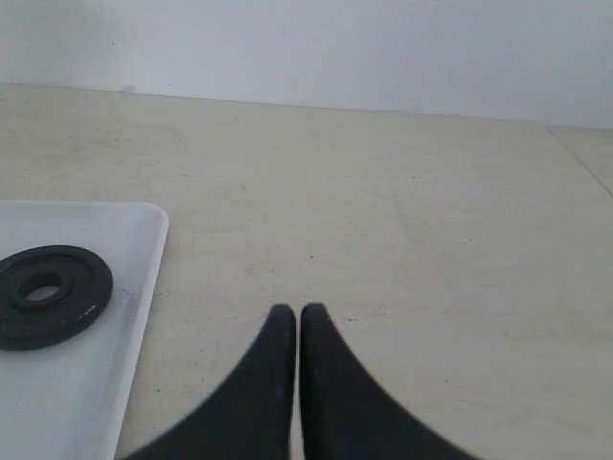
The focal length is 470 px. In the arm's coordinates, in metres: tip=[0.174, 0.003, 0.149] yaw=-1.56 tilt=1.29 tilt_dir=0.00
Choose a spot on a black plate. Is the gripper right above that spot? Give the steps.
Black plate: at (46, 294)
Spot straight below the gripper: below the image
Error right in the image ~ -0.175 m
Error up in the image ~ 0.164 m
Image right, in the arm's axes = (cos(yaw), sin(yaw)) = (cos(-1.56), sin(-1.56)) = (0.011, -1.000)
Image up, in the arm's axes = (-sin(yaw), cos(yaw)) = (1.000, 0.011)
Move = error right * image right + error up * image up = -0.175 * (0.011, -1.000) + 0.164 * (1.000, 0.011) = (0.162, 0.177) m
Target = tip + move = (0.174, 0.003) + (0.162, 0.177) = (0.336, 0.180) m
Distance to move = sqrt(0.162**2 + 0.177**2) = 0.240 m
Lined up (within 0.02 m)? 0.240 >= 0.02, so no
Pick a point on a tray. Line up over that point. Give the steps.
Tray: at (115, 316)
Spot straight below the gripper: below the image
Error right in the image ~ -0.120 m
Error up in the image ~ 0.147 m
Image right, in the arm's axes = (cos(yaw), sin(yaw)) = (cos(-1.56), sin(-1.56)) = (0.011, -1.000)
Image up, in the arm's axes = (-sin(yaw), cos(yaw)) = (1.000, 0.011)
Move = error right * image right + error up * image up = -0.120 * (0.011, -1.000) + 0.147 * (1.000, 0.011) = (0.146, 0.122) m
Target = tip + move = (0.174, 0.003) + (0.146, 0.122) = (0.320, 0.125) m
Distance to move = sqrt(0.146**2 + 0.122**2) = 0.190 m
Lined up before the move (within 0.02 m)? 0.190 >= 0.02, so no
